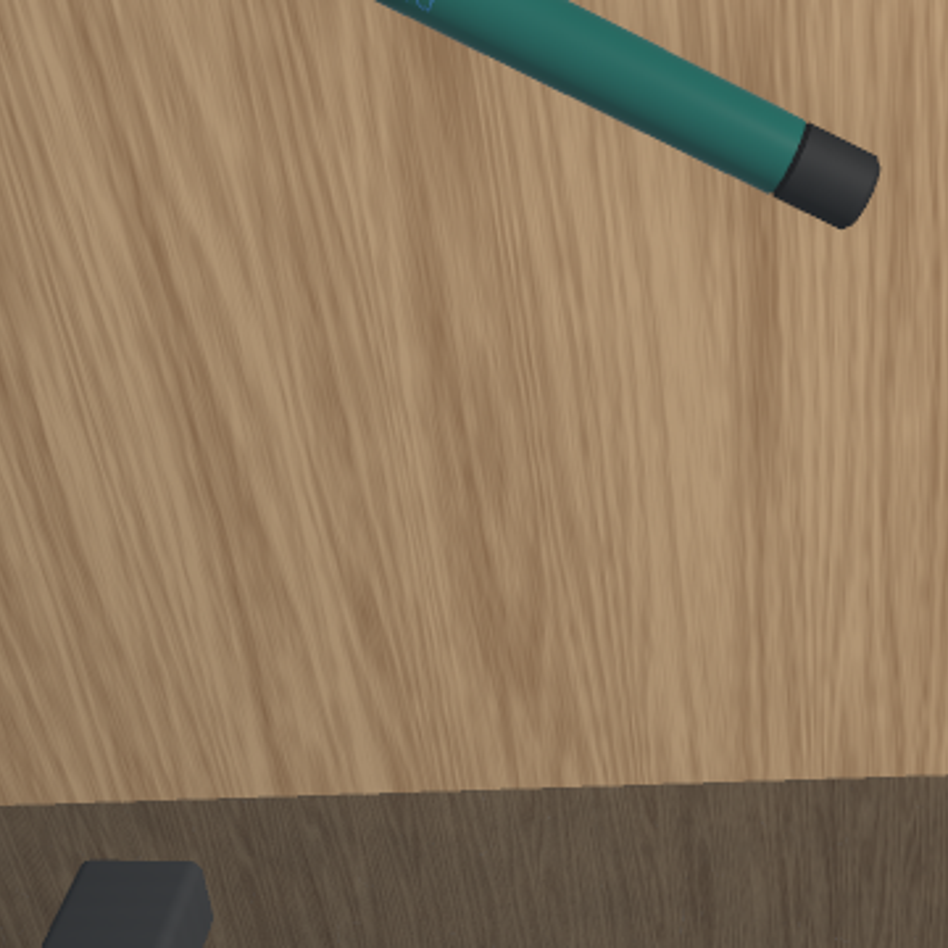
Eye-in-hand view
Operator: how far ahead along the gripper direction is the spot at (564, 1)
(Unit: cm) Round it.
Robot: 12 centimeters.
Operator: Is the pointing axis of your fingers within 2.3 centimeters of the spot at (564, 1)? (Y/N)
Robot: N.
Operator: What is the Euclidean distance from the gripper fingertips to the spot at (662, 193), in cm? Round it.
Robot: 13 centimeters.
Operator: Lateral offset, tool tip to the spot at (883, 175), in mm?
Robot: Right: 37 millimeters.
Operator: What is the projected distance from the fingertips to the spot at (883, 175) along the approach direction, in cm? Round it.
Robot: 13 centimeters.
